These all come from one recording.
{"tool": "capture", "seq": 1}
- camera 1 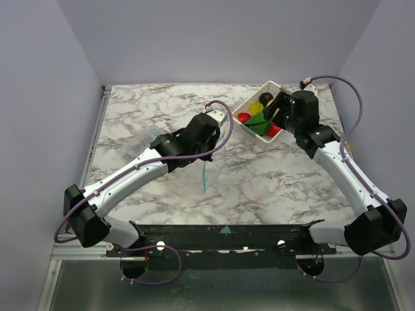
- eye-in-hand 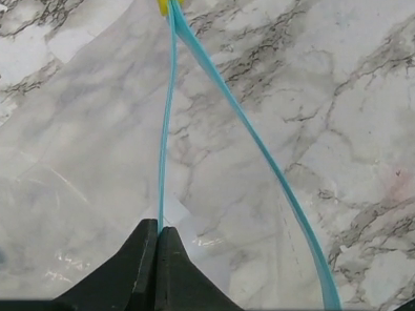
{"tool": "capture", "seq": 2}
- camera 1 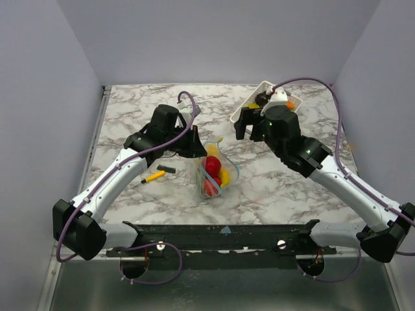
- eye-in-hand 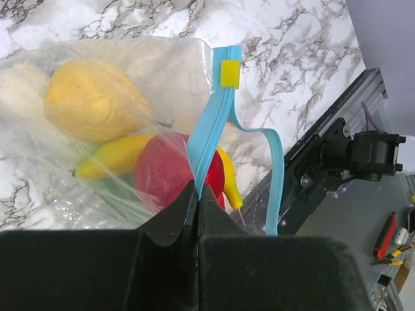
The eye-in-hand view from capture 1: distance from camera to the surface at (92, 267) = 34.3 cm.
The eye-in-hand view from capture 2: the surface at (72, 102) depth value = 20.9 cm.
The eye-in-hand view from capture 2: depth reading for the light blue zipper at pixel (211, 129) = 13.1 cm.
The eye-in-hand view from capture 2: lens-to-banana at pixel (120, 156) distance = 21.4 cm.
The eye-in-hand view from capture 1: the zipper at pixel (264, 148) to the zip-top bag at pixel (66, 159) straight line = 17.0 cm.
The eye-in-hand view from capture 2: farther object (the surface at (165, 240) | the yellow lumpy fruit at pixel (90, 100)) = The yellow lumpy fruit at pixel (90, 100).
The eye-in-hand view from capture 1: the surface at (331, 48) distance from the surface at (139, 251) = 31.4 cm.
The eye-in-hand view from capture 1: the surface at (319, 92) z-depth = 36.9 cm.
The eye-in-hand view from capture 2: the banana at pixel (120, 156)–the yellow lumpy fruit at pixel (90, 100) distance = 5.1 cm.
